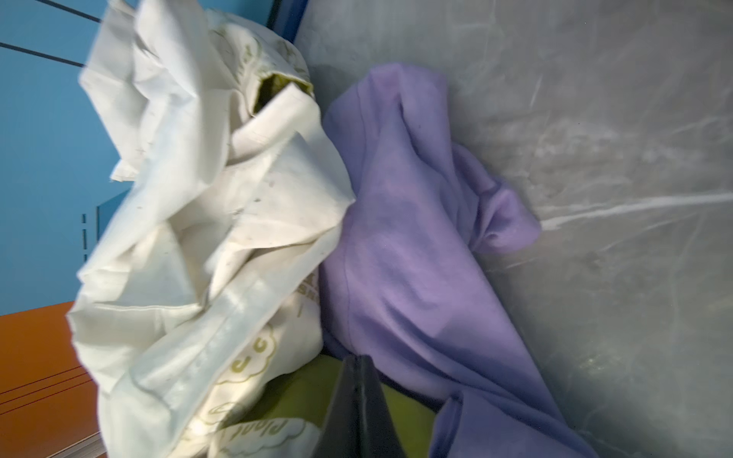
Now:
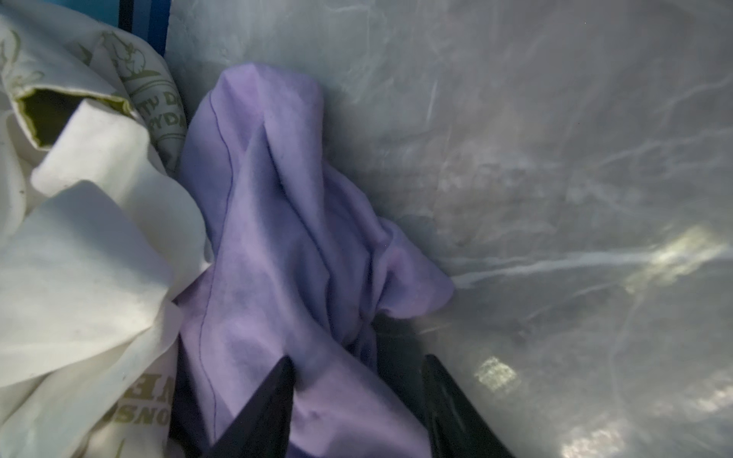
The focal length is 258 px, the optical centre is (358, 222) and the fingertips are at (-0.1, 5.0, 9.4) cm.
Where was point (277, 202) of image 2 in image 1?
[416, 156]
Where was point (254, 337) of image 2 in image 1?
[394, 246]
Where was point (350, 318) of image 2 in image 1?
[467, 238]
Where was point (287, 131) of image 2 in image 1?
[424, 109]
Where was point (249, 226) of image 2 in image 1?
[399, 169]
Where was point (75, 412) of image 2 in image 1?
[287, 274]
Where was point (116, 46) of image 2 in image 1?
[283, 50]
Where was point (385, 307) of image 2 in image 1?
[492, 233]
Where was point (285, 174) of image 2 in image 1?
[421, 138]
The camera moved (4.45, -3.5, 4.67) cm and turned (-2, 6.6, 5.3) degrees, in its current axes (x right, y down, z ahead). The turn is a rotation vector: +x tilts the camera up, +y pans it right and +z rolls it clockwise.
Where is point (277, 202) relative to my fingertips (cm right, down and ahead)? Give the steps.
In image 1: (416, 156)
Lens distortion: small
With the camera's turn undone = (416, 156) rotated by (2, -6.6, -5.3) degrees = (379, 144)
Disparity in x = 379 - 277 = 102 px
Pixels from centre = 379 - 358 = 21 px
Depth = (focal length · move right - pixels from centre · move ahead) / disparity = (258 · 4.45 - 21 · 4.67) / 102 = (1148.1 - 98.07) / 102 = 1050.03 / 102 = 10.3 cm
Right of the camera = (x - centre x) · depth / focal length = (277 - 358) · 10.3 / 258 = -3.2 cm
Down from the camera = (y - centre y) · depth / focal length = (202 - 222) · 10.3 / 258 = -0.8 cm
Offset = (right, down, depth) - fingertips = (-3.2, -0.8, 10.3) - (-0.1, 5.0, 9.4) = (-3.1, -5.8, 0.9) cm
Is that point where the fingertips would close? no
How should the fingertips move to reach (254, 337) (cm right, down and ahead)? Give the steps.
In image 1: (394, 246)
Lens distortion: small
With the camera's turn undone = (394, 246) rotated by (2, -6.6, -5.3) degrees = (366, 235)
Disparity in x = 366 - 254 = 112 px
Pixels from centre = 366 - 358 = 8 px
Depth = (focal length · move right - pixels from centre · move ahead) / disparity = (258 · 4.45 - 8 · 4.67) / 112 = (1148.1 - 37.36) / 112 = 1110.74 / 112 = 9.9 cm
Right of the camera ≈ -4.0 cm
Down from the camera ≈ 4.2 cm
Offset = (right, down, depth) - fingertips = (-4.0, 4.2, 9.9) - (-0.1, 5.0, 9.4) = (-3.9, -0.8, 0.5) cm
Is that point where the fingertips would close? maybe
